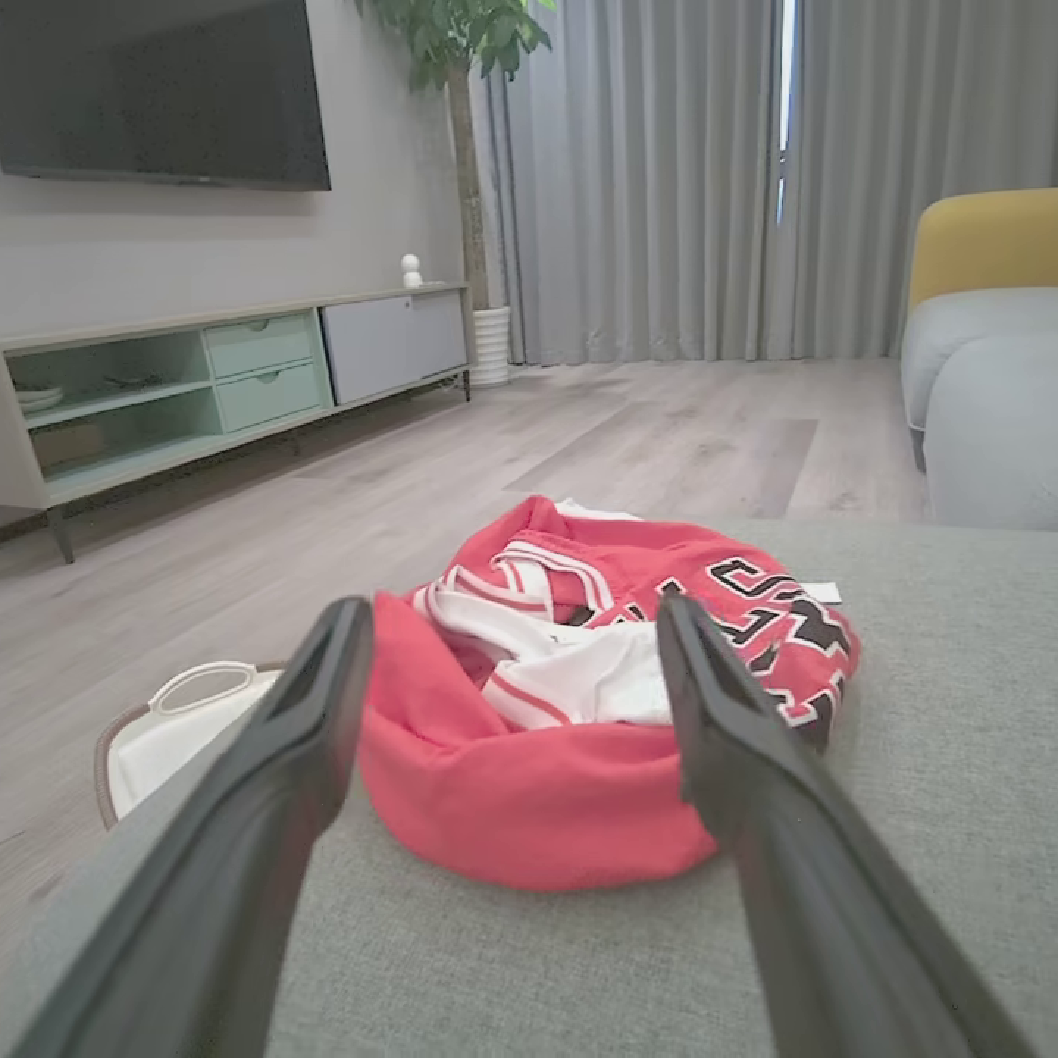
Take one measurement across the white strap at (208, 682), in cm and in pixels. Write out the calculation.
Physical size: about 11.9 cm
Opposite edges: (148, 706), (252, 665)
Size in the image = sqrt((252 - 148)^2 + (706 - 665)^2) = 112 px
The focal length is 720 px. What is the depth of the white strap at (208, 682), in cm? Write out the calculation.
Distance from the camera = focal length * physical size / size in the image = 720 * 11.9 / 112 = 76.5 cm
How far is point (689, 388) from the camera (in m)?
3.038
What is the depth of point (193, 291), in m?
2.267
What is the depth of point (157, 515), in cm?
199.7
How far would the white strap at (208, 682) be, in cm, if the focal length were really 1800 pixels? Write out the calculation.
Distance from the camera = focal length * physical size / size in the image = 1800 * 11.9 / 112 = 191.2 cm
